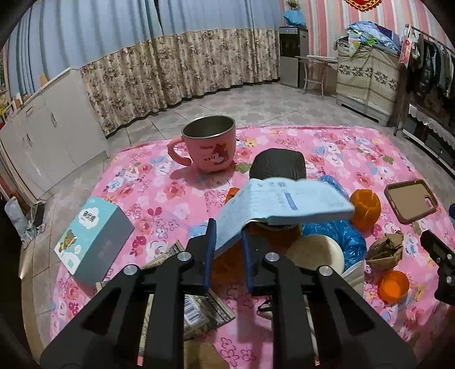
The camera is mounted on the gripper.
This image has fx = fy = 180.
Question: How far back from the lens is the dark ribbed cylinder?
Answer: The camera is 6.8 inches from the dark ribbed cylinder.

Question: What's the range from the camera to the cream disc?
Answer: The depth is 5.1 inches.

Question: hey which is further back, the printed wrapper or the pink mug
Answer: The pink mug is farther.

Question: Any idea how wide the pink mug is?
Answer: Looks like 4.1 inches.

Question: How far away does the pale blue paper receipt sit from the point where this was shot?
Answer: 4.3 inches or so.

